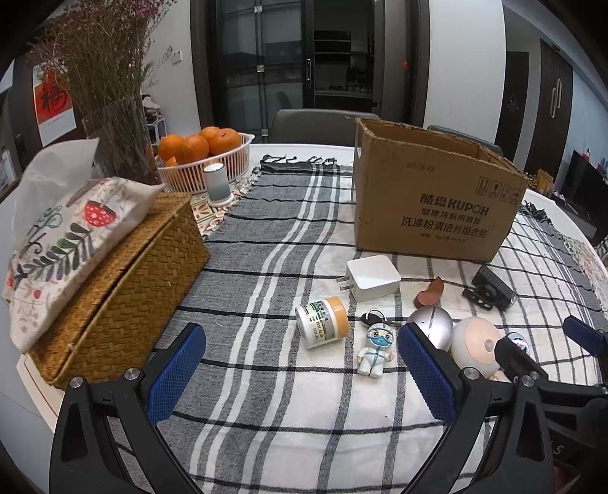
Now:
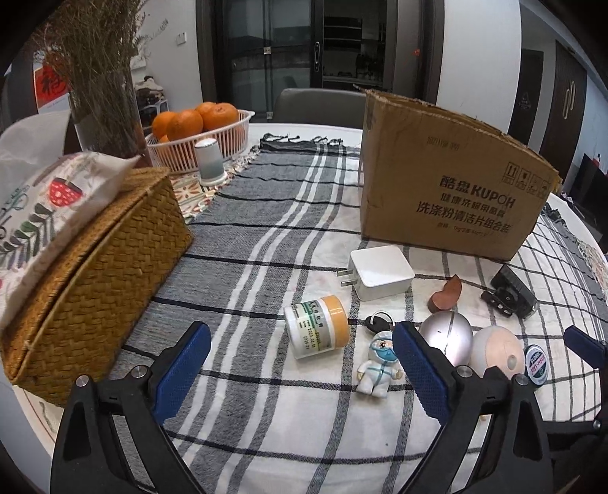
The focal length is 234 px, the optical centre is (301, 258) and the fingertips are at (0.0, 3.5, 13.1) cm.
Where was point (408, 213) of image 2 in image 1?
[394, 227]
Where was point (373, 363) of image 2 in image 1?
[369, 349]
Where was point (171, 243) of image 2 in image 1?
[192, 258]
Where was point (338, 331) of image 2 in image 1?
[340, 325]
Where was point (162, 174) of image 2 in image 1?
[185, 199]
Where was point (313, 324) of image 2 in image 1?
[320, 318]
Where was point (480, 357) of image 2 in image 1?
[460, 343]
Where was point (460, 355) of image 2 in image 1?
[442, 342]
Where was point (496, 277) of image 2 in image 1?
[476, 277]
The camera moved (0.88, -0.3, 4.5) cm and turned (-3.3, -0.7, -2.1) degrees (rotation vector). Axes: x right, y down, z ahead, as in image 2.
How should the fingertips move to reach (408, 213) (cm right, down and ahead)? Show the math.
Match in image 1: (394, 227)
Lens distortion: small
Without the rotation = (394, 227) rotated by (3.3, 0.7, 2.1) degrees = (400, 217)
Disparity in x = 400 − 408 = -8 px, too small to triangulate
Depth by eye ≈ 21.9 cm
Right of the camera ≈ 11.0 cm
Down from the camera ≈ -4.6 cm
Offset = (right, down, depth) − fingertips = (11.0, -4.6, 21.9) − (0.0, 3.5, 13.1) = (11.0, -8.1, 8.8) cm
Would closing now pinch that exact spot? no
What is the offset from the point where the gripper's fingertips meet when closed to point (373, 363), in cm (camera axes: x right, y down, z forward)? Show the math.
Match in image 1: (369, 349)
Lens distortion: too large to triangulate
Depth by eye ≈ 14.9 cm
Right of the camera ≈ 5.1 cm
Down from the camera ≈ 7.5 cm
Offset = (right, down, depth) − fingertips = (5.1, 7.5, 14.9) − (0.0, 3.5, 13.1) = (5.1, 4.0, 1.8) cm
Would closing now pinch that exact spot? no
